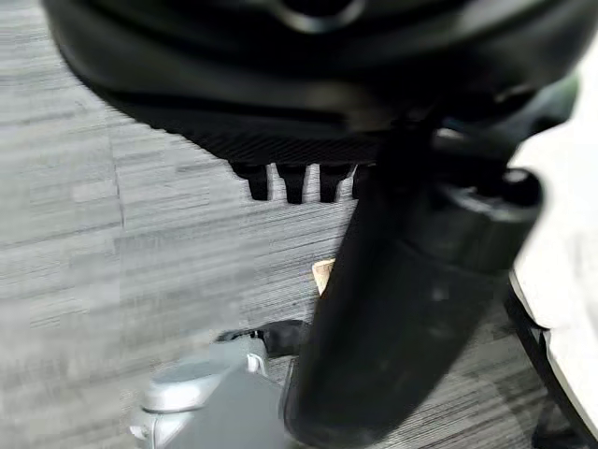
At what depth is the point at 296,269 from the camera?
60.3 cm

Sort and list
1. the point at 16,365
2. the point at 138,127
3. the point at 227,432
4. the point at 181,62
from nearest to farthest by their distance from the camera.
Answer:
the point at 181,62
the point at 227,432
the point at 16,365
the point at 138,127

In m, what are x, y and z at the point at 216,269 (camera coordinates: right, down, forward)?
(-0.197, 0.070, 0.579)

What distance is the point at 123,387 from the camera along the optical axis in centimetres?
50.7

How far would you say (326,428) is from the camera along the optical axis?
0.079m

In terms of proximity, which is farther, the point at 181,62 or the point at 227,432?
the point at 227,432

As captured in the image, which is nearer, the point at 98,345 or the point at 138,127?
the point at 98,345

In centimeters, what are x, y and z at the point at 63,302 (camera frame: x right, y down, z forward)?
(-46.8, 12.5, 52.7)

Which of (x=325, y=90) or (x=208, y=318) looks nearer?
(x=325, y=90)

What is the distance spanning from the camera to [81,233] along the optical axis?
1.846 ft

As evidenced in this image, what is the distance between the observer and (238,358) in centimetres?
29.3

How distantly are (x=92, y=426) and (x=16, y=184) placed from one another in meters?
0.499

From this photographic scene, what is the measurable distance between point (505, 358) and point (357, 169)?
729 mm

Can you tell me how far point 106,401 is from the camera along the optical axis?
1.633ft

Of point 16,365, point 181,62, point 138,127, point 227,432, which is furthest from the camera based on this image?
point 138,127

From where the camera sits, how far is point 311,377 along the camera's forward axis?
0.245ft

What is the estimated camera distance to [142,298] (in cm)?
54.7

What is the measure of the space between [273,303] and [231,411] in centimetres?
37.2

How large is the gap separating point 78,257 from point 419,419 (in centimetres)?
74.4

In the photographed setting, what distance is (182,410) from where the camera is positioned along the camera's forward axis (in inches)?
9.21

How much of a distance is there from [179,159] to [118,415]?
0.508 metres

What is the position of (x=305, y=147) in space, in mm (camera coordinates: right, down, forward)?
(-2, -21, 68)

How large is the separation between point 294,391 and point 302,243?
21.10 inches
